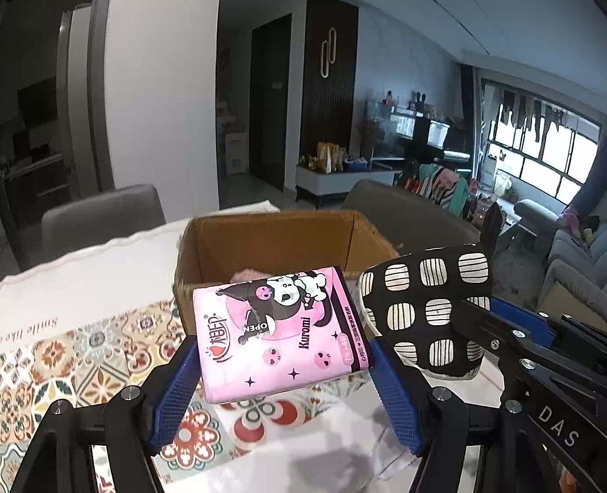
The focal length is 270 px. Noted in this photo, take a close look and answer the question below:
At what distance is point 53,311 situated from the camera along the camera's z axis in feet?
1.09

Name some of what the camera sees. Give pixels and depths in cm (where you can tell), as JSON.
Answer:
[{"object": "patterned tile mat", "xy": [24, 375]}, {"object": "white cloth", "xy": [360, 450], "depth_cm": 22.6}, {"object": "open cardboard box", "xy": [201, 252], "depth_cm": 35.4}, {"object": "pouch", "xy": [430, 309], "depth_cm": 14.5}, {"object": "pink Kuromi tissue pack", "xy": [278, 329], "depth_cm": 10.7}]

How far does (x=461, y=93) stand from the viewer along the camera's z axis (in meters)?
3.59

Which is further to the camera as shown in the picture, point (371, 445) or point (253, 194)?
point (253, 194)

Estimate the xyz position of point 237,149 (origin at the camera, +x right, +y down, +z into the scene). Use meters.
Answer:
(-0.876, -1.332, 3.450)

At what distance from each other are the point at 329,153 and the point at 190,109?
4.855 feet

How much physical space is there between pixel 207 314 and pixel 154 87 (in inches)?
55.80

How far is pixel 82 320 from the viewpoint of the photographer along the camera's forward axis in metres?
0.33

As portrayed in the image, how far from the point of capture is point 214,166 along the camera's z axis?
1.44 meters

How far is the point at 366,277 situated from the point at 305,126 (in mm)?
2625

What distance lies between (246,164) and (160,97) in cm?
256.8

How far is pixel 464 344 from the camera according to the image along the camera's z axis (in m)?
0.13

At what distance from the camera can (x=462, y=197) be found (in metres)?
1.17

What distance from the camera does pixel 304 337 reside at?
10.6 centimetres

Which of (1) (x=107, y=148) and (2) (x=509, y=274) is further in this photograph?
(2) (x=509, y=274)

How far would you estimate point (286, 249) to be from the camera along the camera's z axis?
1.260ft

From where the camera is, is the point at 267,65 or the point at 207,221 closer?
the point at 207,221

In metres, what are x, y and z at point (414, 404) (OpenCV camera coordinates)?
(0.036, 0.048, 0.070)
